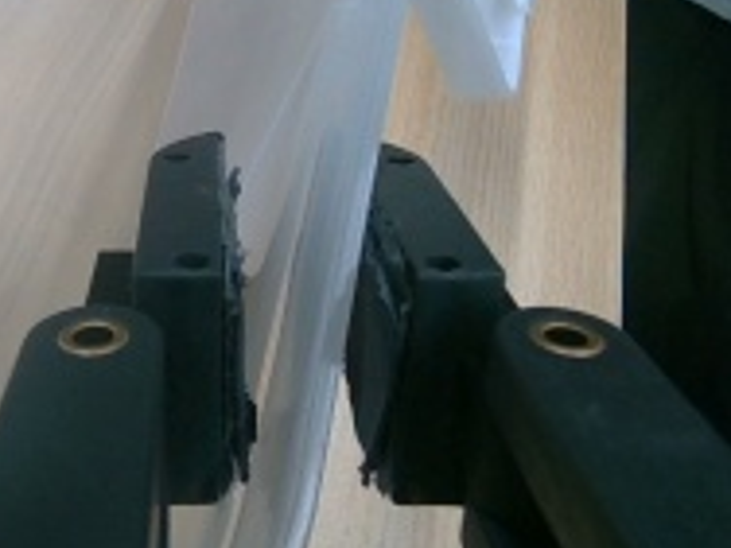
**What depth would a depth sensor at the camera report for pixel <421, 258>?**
Roughly 8.6 centimeters from the viewpoint.

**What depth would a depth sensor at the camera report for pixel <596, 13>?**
Roughly 26.5 centimeters from the viewpoint.

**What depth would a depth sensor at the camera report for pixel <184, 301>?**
Roughly 8.2 centimeters from the viewpoint.

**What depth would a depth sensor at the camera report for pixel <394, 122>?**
Roughly 22.1 centimeters from the viewpoint.

